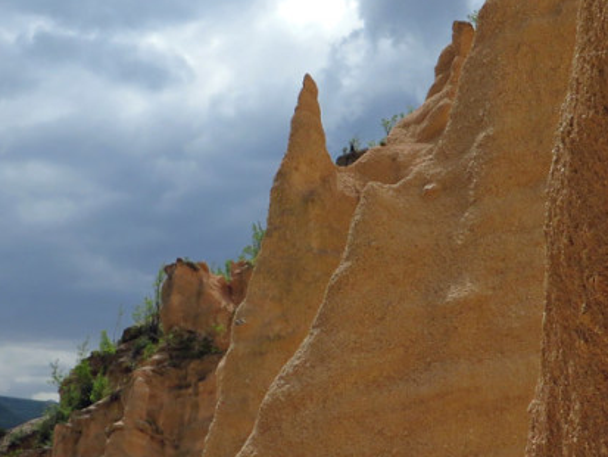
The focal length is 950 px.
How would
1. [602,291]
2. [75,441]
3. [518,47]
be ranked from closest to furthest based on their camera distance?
[602,291] → [518,47] → [75,441]

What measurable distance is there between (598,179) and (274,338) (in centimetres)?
1115

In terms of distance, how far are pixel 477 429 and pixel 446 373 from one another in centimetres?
62

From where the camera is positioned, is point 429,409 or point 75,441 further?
point 75,441

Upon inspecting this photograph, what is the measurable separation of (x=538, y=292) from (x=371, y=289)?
5.42ft

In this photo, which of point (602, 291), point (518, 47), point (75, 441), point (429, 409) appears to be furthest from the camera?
point (75, 441)

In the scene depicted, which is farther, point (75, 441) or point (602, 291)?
point (75, 441)

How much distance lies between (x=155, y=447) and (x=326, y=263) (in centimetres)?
1186

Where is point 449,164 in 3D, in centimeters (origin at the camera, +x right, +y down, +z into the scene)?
(152, -64, 1014)

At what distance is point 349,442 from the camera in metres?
8.53

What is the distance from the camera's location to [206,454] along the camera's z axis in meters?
12.7

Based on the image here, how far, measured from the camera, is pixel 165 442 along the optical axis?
80.5ft

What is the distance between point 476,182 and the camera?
31.8 feet

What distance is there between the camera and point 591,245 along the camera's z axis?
324 centimetres

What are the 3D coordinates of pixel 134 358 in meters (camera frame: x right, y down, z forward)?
(-5.36, 4.13, 29.54)

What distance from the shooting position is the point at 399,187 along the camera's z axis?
1018cm

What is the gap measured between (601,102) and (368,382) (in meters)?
5.88

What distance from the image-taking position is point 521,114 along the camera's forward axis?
32.4 feet

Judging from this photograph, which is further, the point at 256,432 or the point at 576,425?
the point at 256,432

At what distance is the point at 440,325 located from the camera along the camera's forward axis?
885cm

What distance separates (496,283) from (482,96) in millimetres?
2447

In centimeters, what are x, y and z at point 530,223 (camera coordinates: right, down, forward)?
(211, -3, 902)

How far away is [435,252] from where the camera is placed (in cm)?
947
